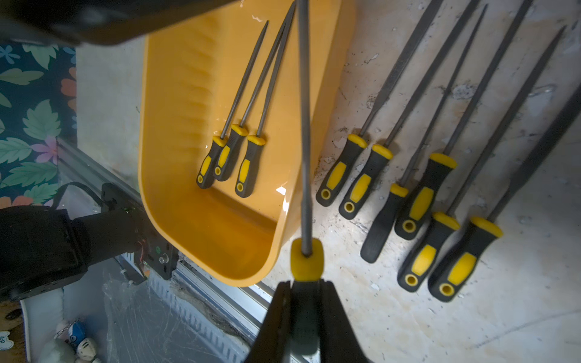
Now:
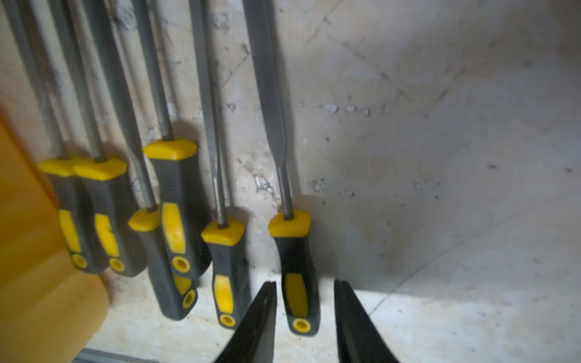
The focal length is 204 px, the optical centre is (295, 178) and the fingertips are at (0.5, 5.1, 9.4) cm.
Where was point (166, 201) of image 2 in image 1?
[427, 186]
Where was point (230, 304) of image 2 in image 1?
[424, 269]
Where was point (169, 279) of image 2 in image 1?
[386, 231]
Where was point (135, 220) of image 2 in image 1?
[395, 187]
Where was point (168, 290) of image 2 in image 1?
[380, 238]
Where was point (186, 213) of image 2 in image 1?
[433, 198]
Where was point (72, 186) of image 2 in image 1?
[360, 154]
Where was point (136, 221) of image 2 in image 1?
[395, 188]
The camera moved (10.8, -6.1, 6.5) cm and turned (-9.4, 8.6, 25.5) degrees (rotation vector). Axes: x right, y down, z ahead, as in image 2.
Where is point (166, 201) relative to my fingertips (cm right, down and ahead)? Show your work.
Same point in image 1: (427, 186)
Lens distortion: small
Without the rotation = (427, 186) rotated by (9.4, -8.6, -25.5) degrees = (375, 106)
Disparity in x = 375 − 166 = 209 px
Pixels from centre = 375 − 295 = 80 px
Depth = (focal length × move right − pixels from centre × move ahead) / disparity = (204 × 10.8 − 80 × 6.5) / 209 = (2203.2 − 520) / 209 = 1683.2 / 209 = 8.1 cm
Right of the camera = (x − centre x) × depth / focal length = (166 − 295) × 8.1 / 204 = -5.1 cm
Down from the camera = (y − centre y) × depth / focal length = (201 − 178) × 8.1 / 204 = 0.9 cm
From the fingertips = (right, down, depth) − fingertips = (-5.1, 0.9, 8.1) − (0.5, 5.1, 9.4) = (-5.6, -4.2, -1.3) cm
Between the fingers? no
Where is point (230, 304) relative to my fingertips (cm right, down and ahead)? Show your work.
Same point in image 1: (424, 269)
Lens distortion: small
Without the rotation = (424, 269) rotated by (9.4, -8.6, -25.5) degrees = (398, 177)
Disparity in x = 398 − 230 = 168 px
Pixels from centre = 398 − 295 = 103 px
Depth = (focal length × move right − pixels from centre × move ahead) / disparity = (204 × 10.8 − 103 × 6.5) / 168 = (2203.2 − 669.5) / 168 = 1533.7 / 168 = 9.1 cm
Right of the camera ≈ -2.9 cm
Down from the camera ≈ 5.2 cm
From the fingertips = (right, down, depth) − fingertips = (-2.9, 5.2, 9.1) − (0.5, 5.1, 9.4) = (-3.4, 0.1, -0.3) cm
Between the fingers? maybe
